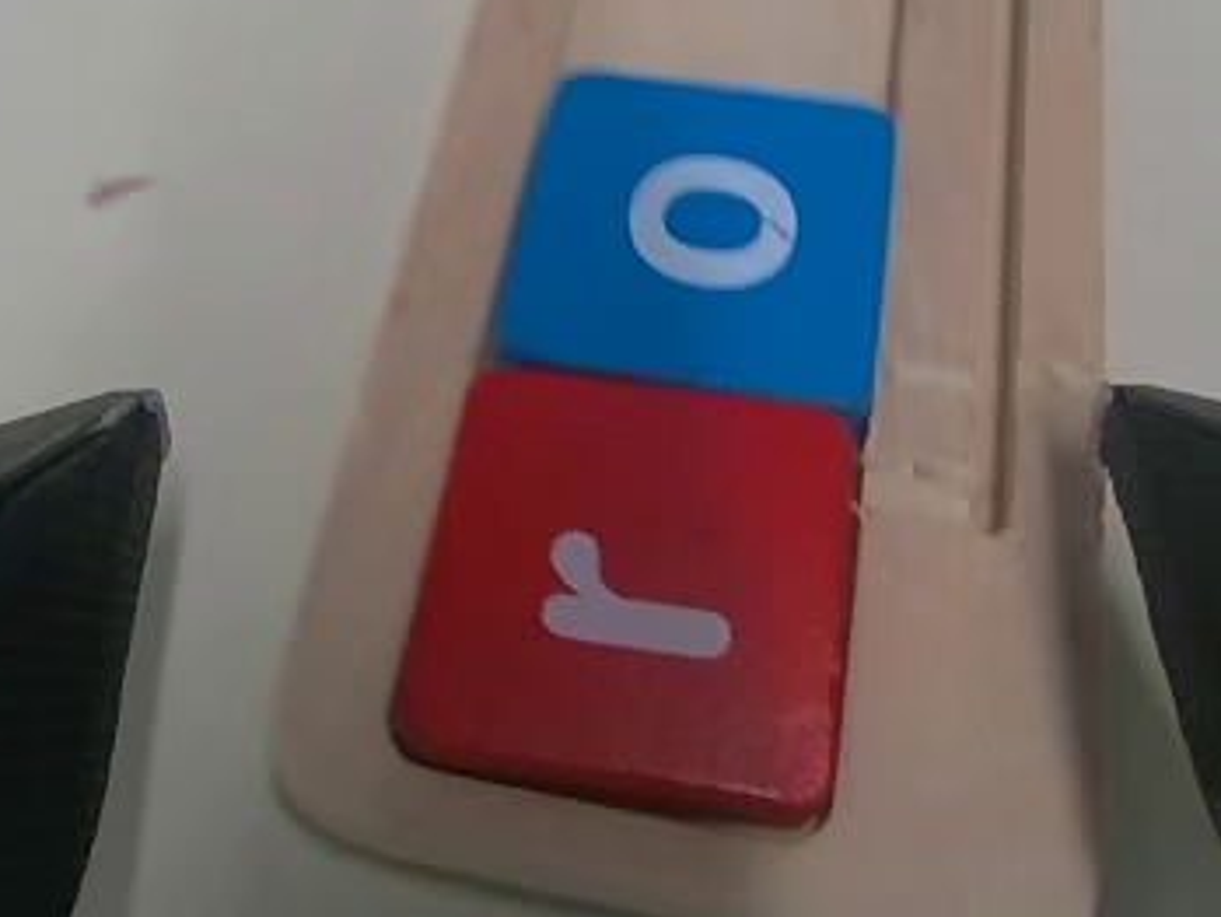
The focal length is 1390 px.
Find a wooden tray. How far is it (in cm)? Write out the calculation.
Location: (949, 166)
Edge pixels: (415, 217), (1099, 261)
Size in the image = sqrt((1099 - 415)**2 + (261 - 217)**2) = 685 px
Physical size ~ 6.1 cm
Distance = focal length * physical size / size in the image = 1390 * 6.1 / 685 = 12.4 cm
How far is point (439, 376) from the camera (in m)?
0.116
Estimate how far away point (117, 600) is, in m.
0.095
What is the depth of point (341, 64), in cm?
14.2
